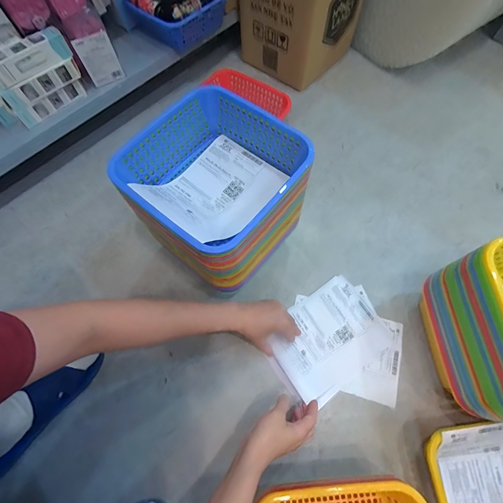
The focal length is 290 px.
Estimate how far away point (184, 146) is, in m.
0.39
